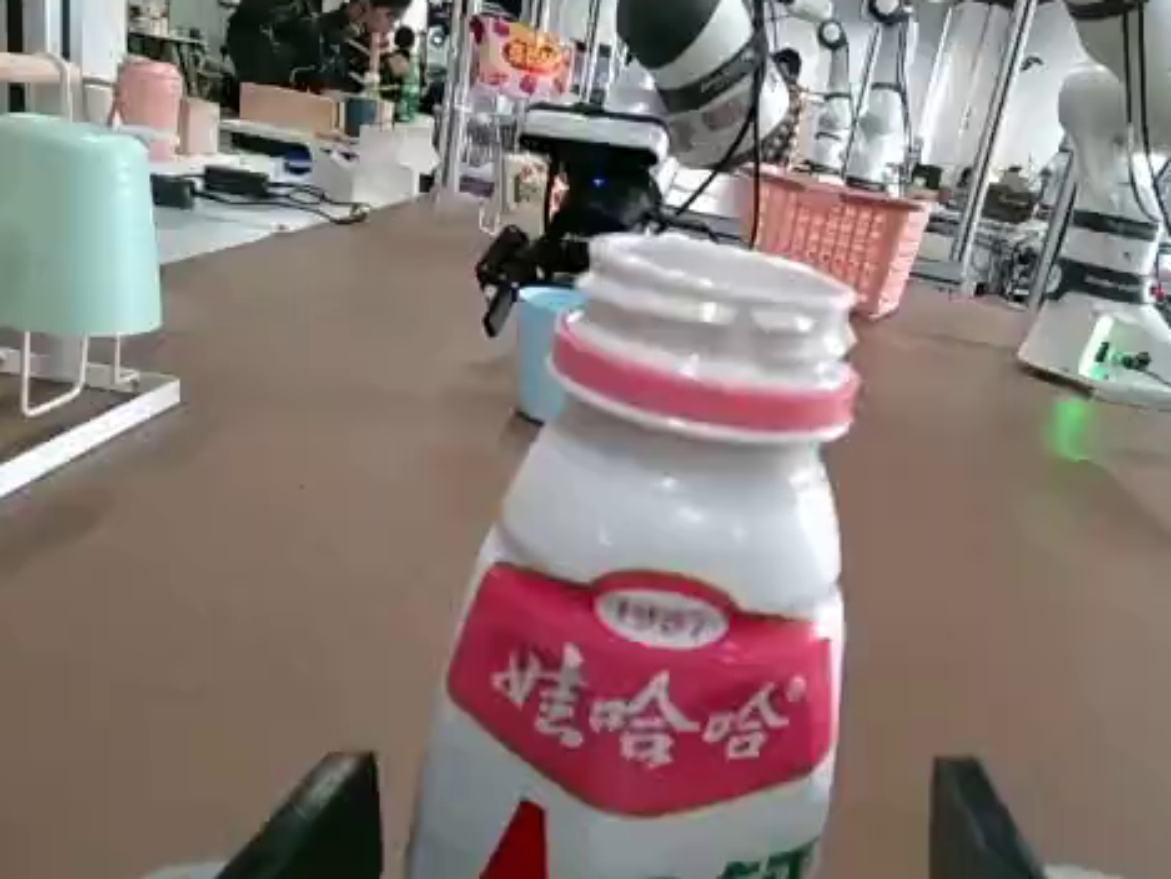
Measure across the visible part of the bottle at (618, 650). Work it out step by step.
Physical size ≈ 5.1 cm
Endpoints: (460, 624), (839, 687)
Size in the image = √((839 − 460)² + (687 − 624)²) = 384 px
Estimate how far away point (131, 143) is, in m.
0.417
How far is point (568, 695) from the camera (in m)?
0.118
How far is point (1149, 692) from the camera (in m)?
0.466
